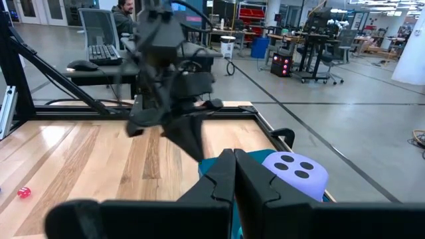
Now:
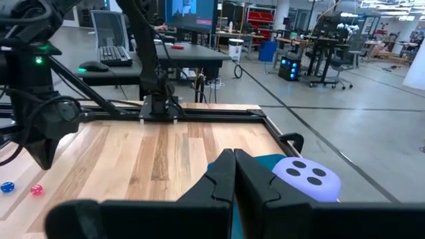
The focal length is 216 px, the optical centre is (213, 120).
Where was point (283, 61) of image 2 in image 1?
[275, 57]
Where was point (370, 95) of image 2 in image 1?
[361, 90]
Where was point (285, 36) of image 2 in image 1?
[276, 32]
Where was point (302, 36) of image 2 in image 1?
[293, 32]
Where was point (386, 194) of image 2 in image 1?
[378, 187]
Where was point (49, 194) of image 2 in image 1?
[37, 196]
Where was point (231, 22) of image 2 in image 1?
[222, 19]
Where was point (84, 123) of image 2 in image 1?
[73, 124]
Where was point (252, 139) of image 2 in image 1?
[244, 136]
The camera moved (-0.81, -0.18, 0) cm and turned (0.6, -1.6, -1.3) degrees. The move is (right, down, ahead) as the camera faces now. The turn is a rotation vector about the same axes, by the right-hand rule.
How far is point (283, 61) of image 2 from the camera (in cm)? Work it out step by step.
Match in image 1: (275, 57)
Lens distortion: small
Without the rotation = (275, 57) rotated by (-0.6, 1.6, 1.3) degrees = (283, 60)
Disparity in y = 60 - 61 = -1 px, too small to triangulate
Depth by eye ~ 472.2 cm
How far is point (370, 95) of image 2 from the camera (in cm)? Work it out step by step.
Match in image 1: (361, 90)
Lens distortion: small
Without the rotation = (361, 90) rotated by (-0.6, 1.6, 1.3) degrees = (370, 95)
Disparity in x = 370 - 370 = 0 px, too small to triangulate
Depth by eye ~ 430.5 cm
